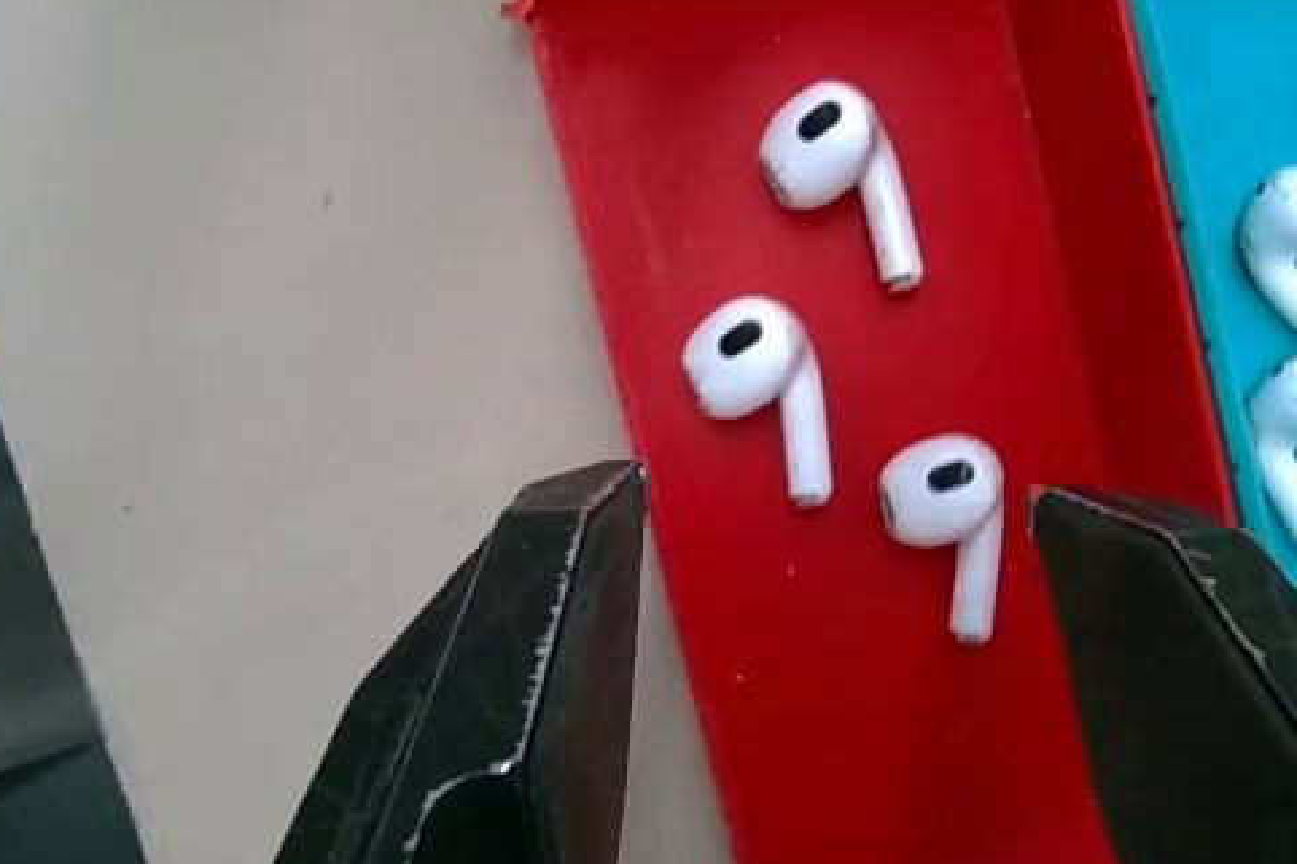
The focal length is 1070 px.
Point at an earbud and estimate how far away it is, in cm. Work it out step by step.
Location: (746, 353)
Opposite edges: (723, 304), (815, 505)
Apparent size = √((815 − 723)² + (505 − 304)²) = 221 px
True size ≈ 3.1 cm
Distance = focal length × true size / apparent size = 1070 × 3.1 / 221 = 15.0 cm
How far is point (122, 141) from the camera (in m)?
0.144
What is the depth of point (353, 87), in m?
0.148
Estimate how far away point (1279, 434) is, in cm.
16.0
